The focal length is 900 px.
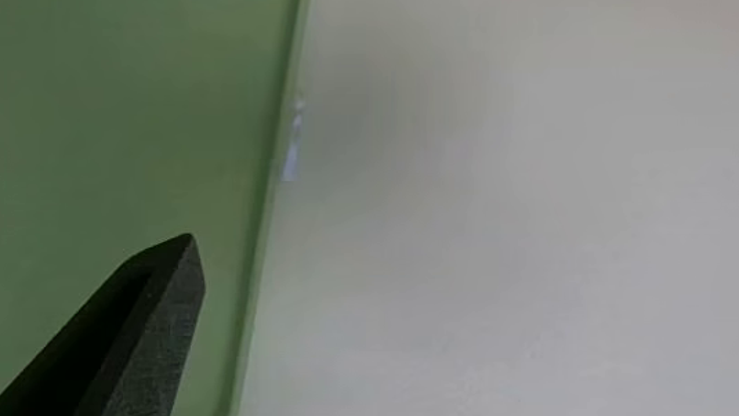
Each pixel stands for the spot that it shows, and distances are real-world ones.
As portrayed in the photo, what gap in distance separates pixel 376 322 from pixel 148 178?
0.088 meters

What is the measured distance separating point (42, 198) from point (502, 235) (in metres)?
0.152

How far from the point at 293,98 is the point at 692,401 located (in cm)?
17.6

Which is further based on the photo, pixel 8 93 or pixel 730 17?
pixel 730 17

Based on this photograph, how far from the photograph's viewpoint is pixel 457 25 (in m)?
0.319

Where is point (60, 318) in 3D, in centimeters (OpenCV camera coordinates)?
(-9.9, 3.6, 29.9)

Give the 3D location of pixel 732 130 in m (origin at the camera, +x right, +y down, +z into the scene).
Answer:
(0.133, -0.028, 0.321)

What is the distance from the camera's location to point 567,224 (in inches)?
12.33

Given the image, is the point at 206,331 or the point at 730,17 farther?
the point at 730,17

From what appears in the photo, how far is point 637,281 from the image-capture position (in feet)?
1.025

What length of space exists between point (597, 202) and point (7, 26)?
204 millimetres

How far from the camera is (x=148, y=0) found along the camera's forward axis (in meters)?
0.312

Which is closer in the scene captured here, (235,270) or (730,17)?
(235,270)

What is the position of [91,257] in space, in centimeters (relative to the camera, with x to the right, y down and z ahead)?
(-8.9, 1.7, 30.1)

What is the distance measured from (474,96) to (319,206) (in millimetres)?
66

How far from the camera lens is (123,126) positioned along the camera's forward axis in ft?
1.007

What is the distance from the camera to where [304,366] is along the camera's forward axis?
11.89 inches

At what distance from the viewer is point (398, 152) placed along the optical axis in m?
0.313

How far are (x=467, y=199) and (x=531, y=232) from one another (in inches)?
0.99

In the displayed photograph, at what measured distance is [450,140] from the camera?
0.314 m

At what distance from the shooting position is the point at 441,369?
30.5cm
